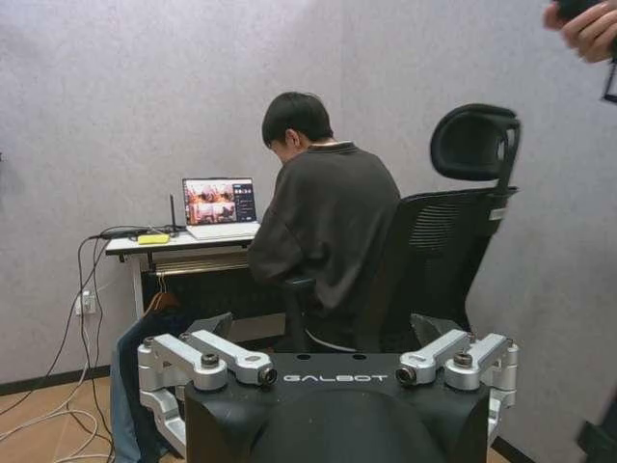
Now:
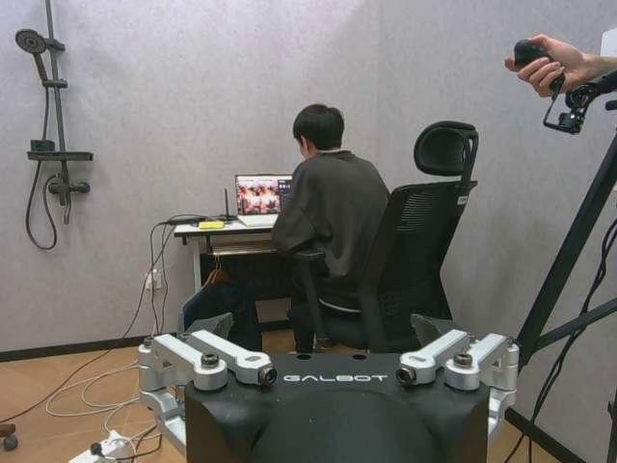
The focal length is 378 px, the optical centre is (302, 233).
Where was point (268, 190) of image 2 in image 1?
[222, 196]
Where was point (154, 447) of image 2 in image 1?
out of view
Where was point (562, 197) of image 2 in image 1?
[564, 205]
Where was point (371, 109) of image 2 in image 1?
[335, 106]
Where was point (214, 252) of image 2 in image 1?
[158, 271]
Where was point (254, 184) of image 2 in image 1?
[206, 190]
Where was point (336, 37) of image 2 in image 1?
[297, 24]
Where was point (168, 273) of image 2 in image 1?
[101, 296]
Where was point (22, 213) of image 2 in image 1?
out of view
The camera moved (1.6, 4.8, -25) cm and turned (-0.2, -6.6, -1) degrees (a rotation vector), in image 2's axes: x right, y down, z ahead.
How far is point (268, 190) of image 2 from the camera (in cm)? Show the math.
Match in image 1: (222, 196)
Lens distortion: small
Without the rotation = (222, 196) rotated by (0.2, 6.6, 1) degrees = (267, 194)
Shift in y = 194 - 190 = 4 px, too small to triangulate
Estimated depth ≈ 212.2 cm
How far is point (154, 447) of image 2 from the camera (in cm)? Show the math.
Match in image 1: out of view, so can't triangulate
Estimated depth ≈ 137.2 cm
